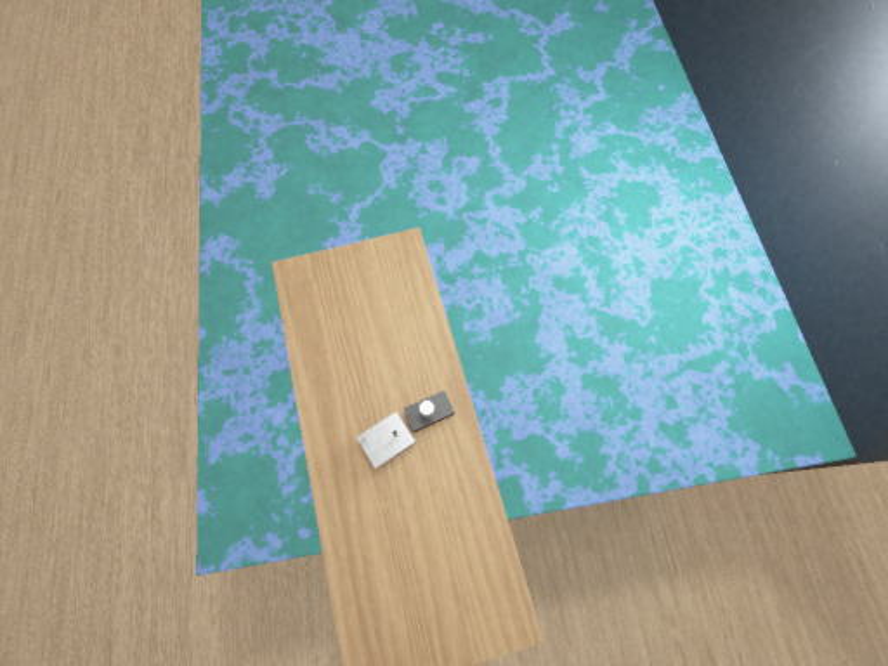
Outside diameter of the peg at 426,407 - 1.9cm
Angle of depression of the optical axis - 70°
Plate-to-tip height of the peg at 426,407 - 3.1cm
